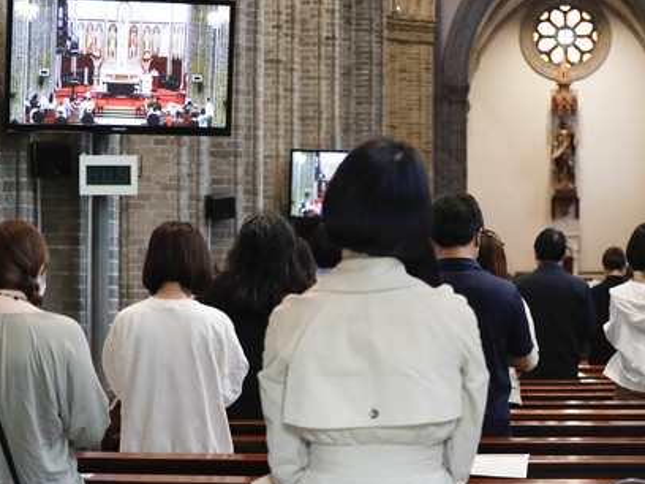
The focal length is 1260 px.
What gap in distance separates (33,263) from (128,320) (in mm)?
1010

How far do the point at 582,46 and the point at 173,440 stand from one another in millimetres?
35297

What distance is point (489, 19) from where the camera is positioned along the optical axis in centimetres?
3771

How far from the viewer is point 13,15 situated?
845cm

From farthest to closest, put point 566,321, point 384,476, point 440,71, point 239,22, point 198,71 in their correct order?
1. point 440,71
2. point 239,22
3. point 198,71
4. point 566,321
5. point 384,476

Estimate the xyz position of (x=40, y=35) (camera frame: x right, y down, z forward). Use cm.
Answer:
(-186, -136, 847)

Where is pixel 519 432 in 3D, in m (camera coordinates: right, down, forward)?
(0.92, 0.89, 5.85)

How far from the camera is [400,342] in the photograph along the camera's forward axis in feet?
8.47

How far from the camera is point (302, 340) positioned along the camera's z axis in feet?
8.58

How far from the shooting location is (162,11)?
883 centimetres

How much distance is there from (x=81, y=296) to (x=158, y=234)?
4762 millimetres

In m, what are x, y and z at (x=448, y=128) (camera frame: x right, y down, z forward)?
(3.39, -3.05, 33.97)

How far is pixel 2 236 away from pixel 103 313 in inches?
203

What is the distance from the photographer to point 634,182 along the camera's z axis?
37.3m

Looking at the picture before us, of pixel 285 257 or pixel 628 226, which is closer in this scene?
pixel 285 257

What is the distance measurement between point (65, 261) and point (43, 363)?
19.1 ft

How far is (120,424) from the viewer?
5375 millimetres

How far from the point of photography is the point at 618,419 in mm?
6101

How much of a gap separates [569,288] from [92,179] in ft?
10.5

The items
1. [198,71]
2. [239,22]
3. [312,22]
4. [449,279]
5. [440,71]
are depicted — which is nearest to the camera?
[449,279]

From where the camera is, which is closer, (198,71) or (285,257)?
(285,257)

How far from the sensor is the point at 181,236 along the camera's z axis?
4.82 metres
